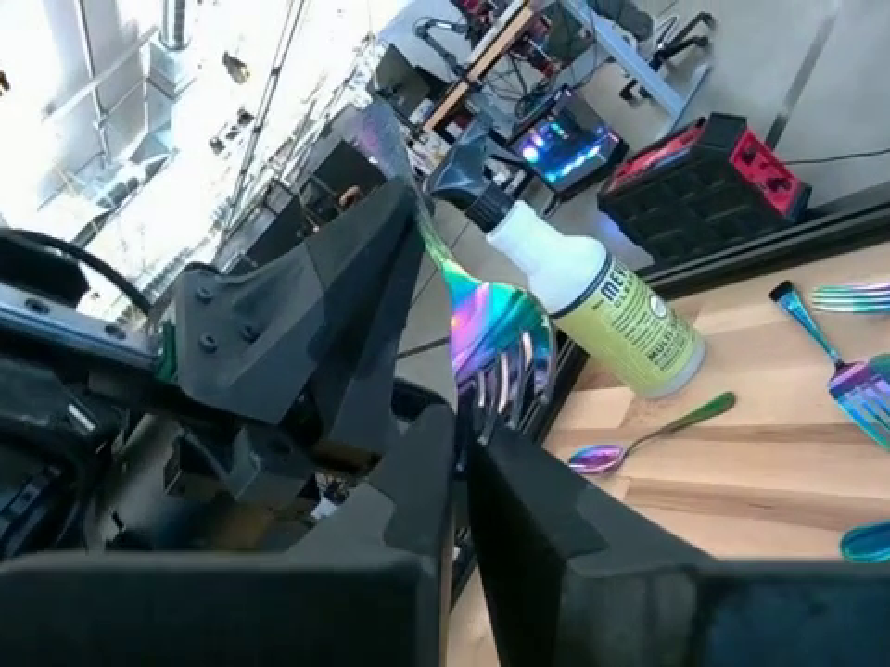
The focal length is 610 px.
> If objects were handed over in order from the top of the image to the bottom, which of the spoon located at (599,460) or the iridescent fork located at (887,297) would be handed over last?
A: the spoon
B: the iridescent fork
A
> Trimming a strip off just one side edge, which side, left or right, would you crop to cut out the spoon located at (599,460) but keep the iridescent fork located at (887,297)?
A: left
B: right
A
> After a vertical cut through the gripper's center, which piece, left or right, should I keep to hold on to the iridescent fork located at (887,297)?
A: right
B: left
A
